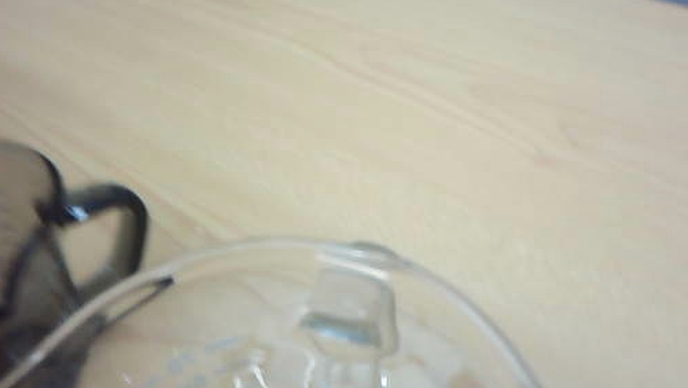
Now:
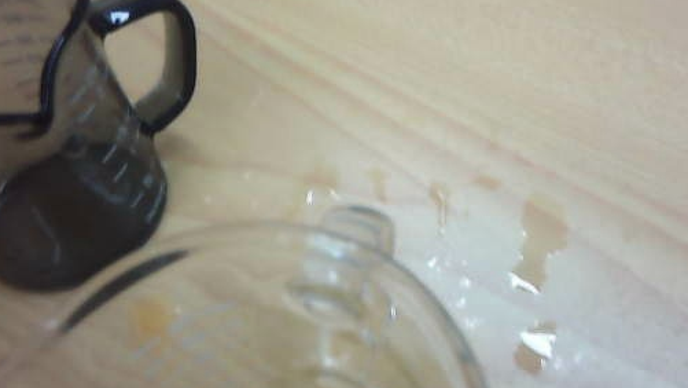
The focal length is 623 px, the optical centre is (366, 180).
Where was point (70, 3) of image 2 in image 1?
[36, 198]
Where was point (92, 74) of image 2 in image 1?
[47, 265]
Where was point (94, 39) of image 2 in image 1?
[54, 230]
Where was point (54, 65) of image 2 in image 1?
[21, 262]
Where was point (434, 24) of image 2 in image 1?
[364, 221]
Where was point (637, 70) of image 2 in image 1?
[539, 274]
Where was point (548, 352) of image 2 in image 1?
out of view
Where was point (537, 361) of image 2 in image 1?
out of view
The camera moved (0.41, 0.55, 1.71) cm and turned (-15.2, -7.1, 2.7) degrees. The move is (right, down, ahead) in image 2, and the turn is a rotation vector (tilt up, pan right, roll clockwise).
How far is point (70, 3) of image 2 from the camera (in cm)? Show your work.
In image 1: (36, 198)
Lens distortion: small
With the camera's turn undone = (36, 198) rotated by (15.2, 7.1, -2.7) degrees = (120, 47)
Disparity in x = 120 - 70 = 50 px
Pixels from centre = 120 - 366 = -246 px
Depth = (focal length · move right - pixels from centre · move ahead) / disparity = (623 · 0.41 - (-246) · 1.71) / 50 = (255.43 - (-420.66)) / 50 = 676.09 / 50 = 13.5 cm
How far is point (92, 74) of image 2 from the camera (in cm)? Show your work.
In image 1: (47, 265)
Lens distortion: small
With the camera's turn undone = (47, 265) rotated by (15.2, 7.1, -2.7) degrees = (140, 111)
Disparity in x = 140 - 92 = 48 px
Pixels from centre = 140 - 366 = -226 px
Depth = (focal length · move right - pixels from centre · move ahead) / disparity = (623 · 0.41 - (-226) · 1.71) / 48 = (255.43 - (-386.46)) / 48 = 641.89 / 48 = 13.4 cm
